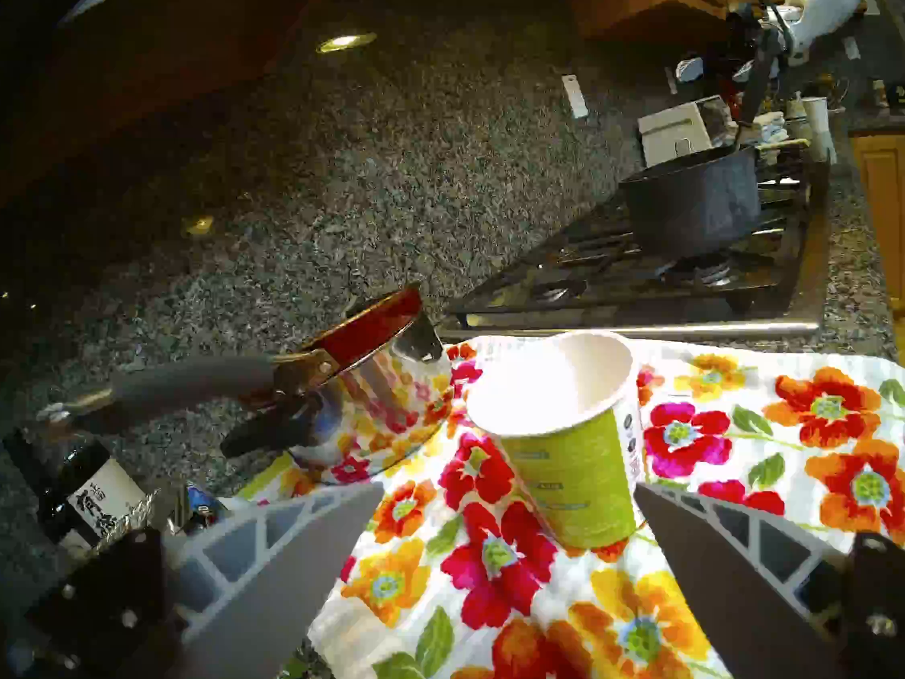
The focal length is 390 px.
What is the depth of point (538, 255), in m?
0.723
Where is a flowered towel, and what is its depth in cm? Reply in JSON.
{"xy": [488, 648], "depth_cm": 17.9}
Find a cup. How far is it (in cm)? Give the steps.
Position in the image: (559, 402)
Endpoints: (550, 337), (560, 542)
Apparent size = √((560 − 550)² + (542 − 337)²) = 205 px
Real size ≈ 11.3 cm
Depth = focal length × real size ÷ apparent size = 390 × 11.3 ÷ 205 = 21.5 cm
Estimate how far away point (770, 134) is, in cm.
101.1
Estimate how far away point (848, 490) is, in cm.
16.8
